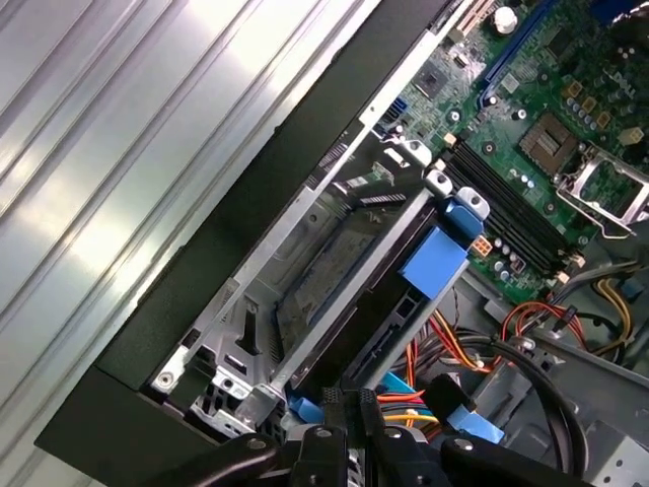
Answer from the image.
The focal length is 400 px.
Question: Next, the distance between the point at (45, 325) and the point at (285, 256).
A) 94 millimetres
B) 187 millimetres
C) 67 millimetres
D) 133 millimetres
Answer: B

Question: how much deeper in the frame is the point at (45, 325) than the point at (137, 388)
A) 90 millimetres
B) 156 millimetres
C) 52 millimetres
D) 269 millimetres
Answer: B

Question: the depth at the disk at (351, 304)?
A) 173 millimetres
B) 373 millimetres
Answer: A

